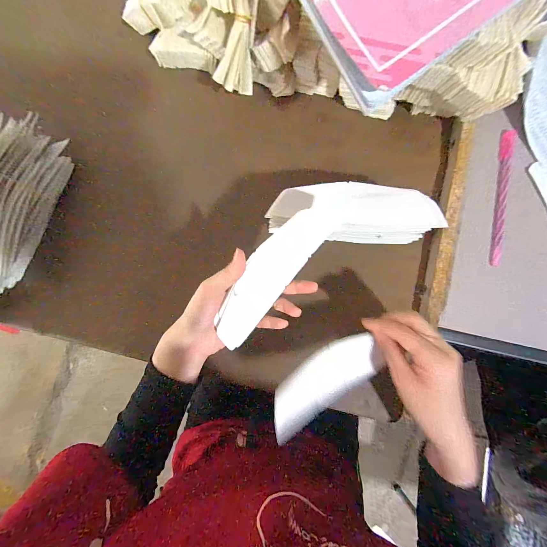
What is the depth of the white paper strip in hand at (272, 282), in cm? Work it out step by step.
Opposite edges: (326, 201), (217, 336)
Real size ≈ 18.7 cm
Size in the image = √((326 - 217)² + (336 - 201)²) = 174 px
Focal length ≈ 260 px
Depth = focal length · real size / size in the image = 260 · 18.7 / 174 = 27.9 cm
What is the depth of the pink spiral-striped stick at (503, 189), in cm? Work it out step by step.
Opposite edges: (510, 129), (491, 266)
Real size ≈ 18.1 cm
Size in the image = √((510 - 491)² + (266 - 129)²) = 138 px
Depth = focal length · real size / size in the image = 260 · 18.1 / 138 = 34.1 cm
